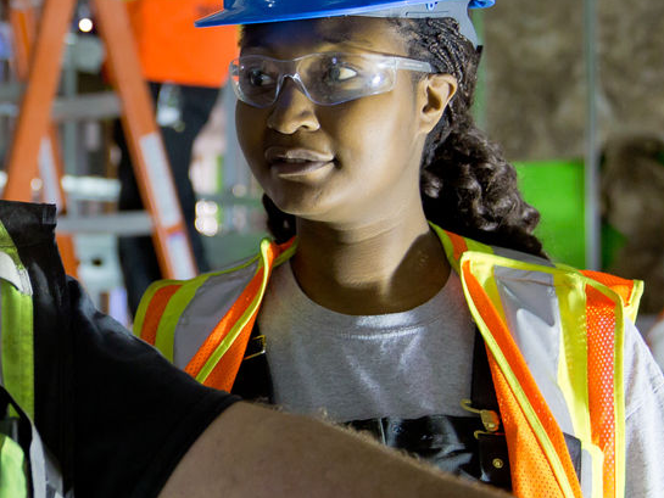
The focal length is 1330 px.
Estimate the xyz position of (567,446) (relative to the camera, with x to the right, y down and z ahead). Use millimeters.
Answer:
(309, 262, 1797)

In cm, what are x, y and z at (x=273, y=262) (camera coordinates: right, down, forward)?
(-9, 2, 209)

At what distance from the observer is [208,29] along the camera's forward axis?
5.00 m

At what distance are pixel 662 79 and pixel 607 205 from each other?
0.77m

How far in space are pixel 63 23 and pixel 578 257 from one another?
4.81m

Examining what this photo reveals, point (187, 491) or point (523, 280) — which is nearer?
point (187, 491)

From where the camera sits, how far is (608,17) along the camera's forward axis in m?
8.06

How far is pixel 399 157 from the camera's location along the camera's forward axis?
2003mm

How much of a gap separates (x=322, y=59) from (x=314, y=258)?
0.99ft

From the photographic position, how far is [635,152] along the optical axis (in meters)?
7.94

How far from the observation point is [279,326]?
1.98 meters

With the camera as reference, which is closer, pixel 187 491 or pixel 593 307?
pixel 187 491

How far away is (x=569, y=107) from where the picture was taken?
26.5ft

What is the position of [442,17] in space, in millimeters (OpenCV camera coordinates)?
(167, -354, 2081)

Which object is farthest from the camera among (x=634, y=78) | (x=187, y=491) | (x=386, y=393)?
(x=634, y=78)

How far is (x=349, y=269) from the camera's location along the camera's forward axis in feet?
6.58

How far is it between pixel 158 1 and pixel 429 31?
2.83 metres

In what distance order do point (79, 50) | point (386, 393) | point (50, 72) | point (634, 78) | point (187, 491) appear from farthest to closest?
point (634, 78)
point (79, 50)
point (50, 72)
point (386, 393)
point (187, 491)

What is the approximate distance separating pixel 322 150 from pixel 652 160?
20.5ft

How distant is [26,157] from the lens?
4024 mm

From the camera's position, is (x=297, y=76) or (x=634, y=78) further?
(x=634, y=78)

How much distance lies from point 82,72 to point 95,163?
48cm

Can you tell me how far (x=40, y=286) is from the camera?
154cm
